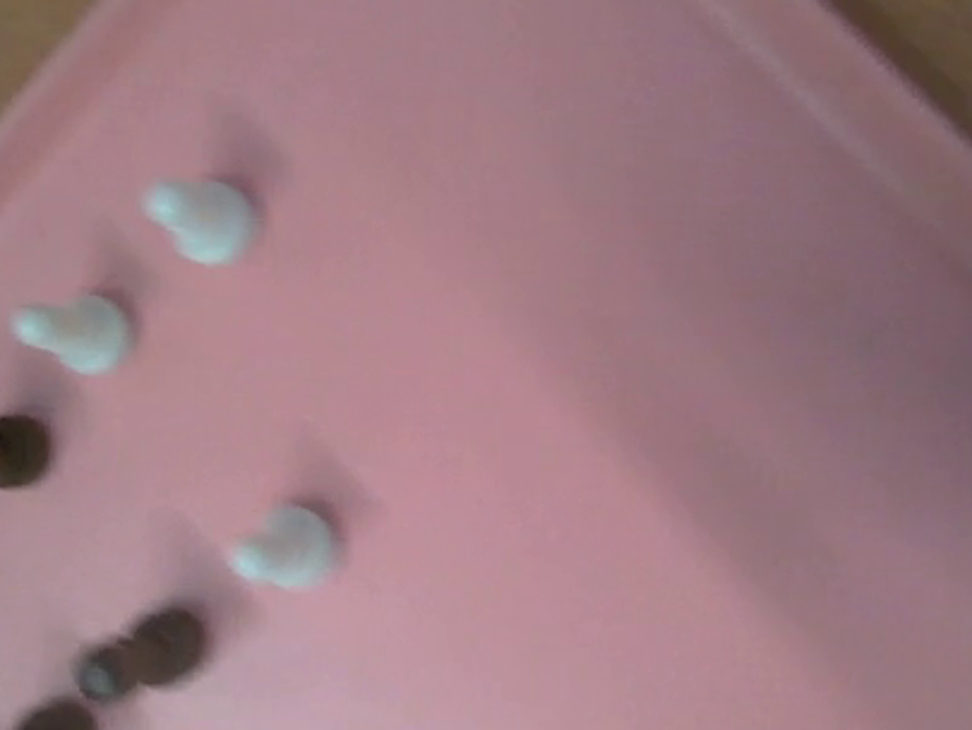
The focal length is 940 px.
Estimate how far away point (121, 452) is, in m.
0.192
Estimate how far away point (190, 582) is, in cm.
18.9
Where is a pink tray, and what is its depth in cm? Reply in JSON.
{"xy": [721, 423], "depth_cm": 16.3}
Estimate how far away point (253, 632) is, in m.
0.186
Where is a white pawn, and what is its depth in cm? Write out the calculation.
Position in the image: (85, 332)
Endpoints: (72, 303), (72, 368)
Size in the image = 368 - 303 = 65 px
Physical size ≈ 1.3 cm
Distance = focal length * physical size / size in the image = 940 * 1.3 / 65 = 18.8 cm
